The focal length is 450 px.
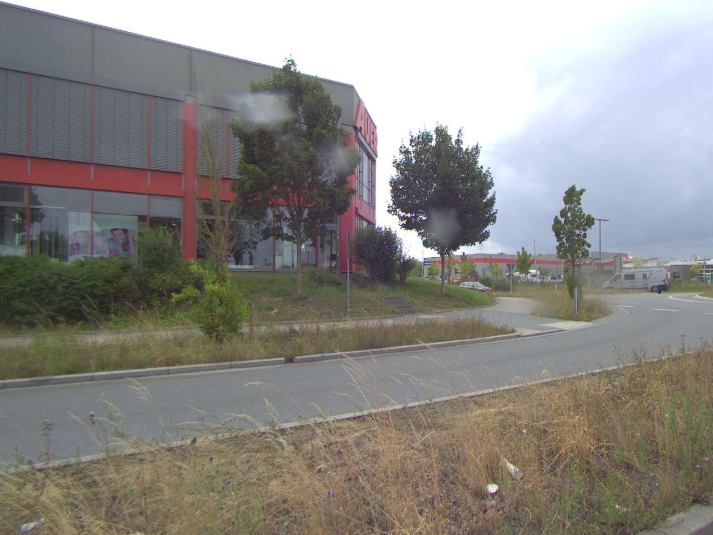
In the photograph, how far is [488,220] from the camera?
68.8 feet

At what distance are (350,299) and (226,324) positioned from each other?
30.2 ft

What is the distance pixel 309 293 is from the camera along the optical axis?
18117 mm

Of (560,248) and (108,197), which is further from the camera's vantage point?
(108,197)

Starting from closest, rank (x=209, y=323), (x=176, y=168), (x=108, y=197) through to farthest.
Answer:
(x=209, y=323), (x=176, y=168), (x=108, y=197)

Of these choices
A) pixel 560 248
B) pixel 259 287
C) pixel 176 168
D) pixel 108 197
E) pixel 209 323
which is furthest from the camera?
pixel 108 197

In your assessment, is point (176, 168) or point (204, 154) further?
point (176, 168)

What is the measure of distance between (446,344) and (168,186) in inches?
670

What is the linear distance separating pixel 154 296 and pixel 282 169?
5.87 metres

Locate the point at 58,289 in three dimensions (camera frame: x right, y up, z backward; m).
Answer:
(-8.03, -0.57, -12.72)

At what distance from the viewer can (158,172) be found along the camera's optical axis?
22067 mm

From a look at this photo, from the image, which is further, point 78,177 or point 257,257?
point 257,257

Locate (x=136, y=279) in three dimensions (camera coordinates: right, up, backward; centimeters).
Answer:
(-722, -38, -1533)

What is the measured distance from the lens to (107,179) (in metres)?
21.0

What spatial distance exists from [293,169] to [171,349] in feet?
31.7

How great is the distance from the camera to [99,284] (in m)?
13.7

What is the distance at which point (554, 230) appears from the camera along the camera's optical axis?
23607 mm

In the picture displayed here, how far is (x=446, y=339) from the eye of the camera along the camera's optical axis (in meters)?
10.7

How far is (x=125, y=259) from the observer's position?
16.3 m

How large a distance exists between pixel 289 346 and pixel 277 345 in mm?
297

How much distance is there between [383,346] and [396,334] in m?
0.75

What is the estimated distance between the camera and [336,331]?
10014mm

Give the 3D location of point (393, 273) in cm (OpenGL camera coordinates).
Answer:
(218, -36, -2582)
